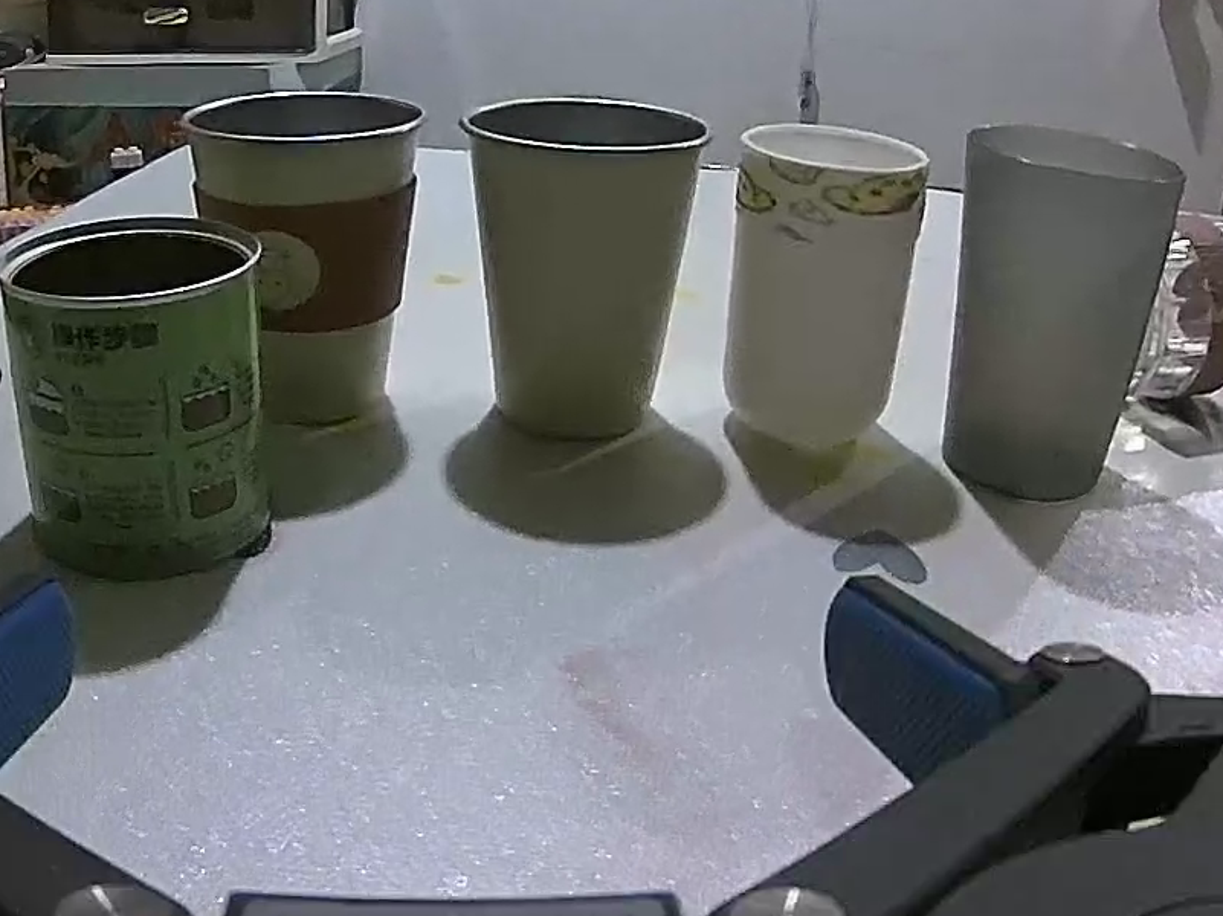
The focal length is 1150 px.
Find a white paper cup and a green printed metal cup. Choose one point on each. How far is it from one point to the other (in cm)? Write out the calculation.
White paper cup: pixel (829, 214), depth ≈ 33.8 cm
Green printed metal cup: pixel (133, 316), depth ≈ 27.9 cm
Difference across the image ≈ 19.9 cm
Depth difference = 33.8 - 27.9 = 5.9 cm
Distance = √(difference across the image² + depth difference²) = √(19.9² + 5.9²) = 20.8 cm
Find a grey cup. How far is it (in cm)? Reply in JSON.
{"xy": [1066, 220], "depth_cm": 30.6}
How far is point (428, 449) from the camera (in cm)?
38.1
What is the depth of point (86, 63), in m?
1.203
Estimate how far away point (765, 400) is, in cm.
37.3
